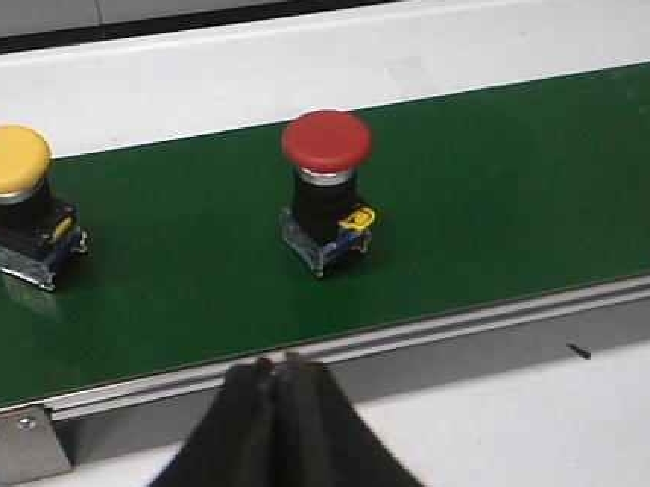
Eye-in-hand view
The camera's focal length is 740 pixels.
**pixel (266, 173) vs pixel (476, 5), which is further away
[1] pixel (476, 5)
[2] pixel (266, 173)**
1

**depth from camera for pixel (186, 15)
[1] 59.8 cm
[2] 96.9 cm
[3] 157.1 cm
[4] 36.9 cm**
1

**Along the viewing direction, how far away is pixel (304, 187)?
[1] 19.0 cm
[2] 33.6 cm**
2

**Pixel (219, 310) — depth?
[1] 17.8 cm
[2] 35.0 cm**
2

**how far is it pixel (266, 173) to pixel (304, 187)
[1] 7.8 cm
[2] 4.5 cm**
1

